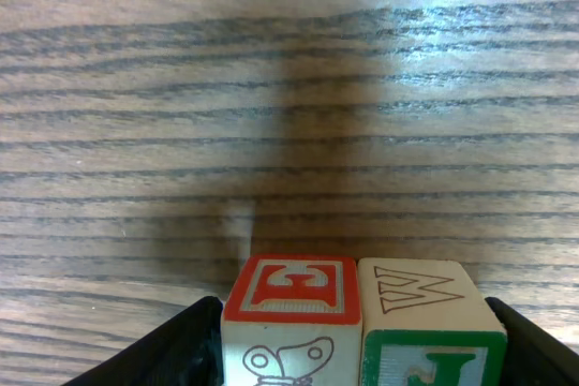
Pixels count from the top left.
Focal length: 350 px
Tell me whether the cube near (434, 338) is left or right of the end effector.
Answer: right
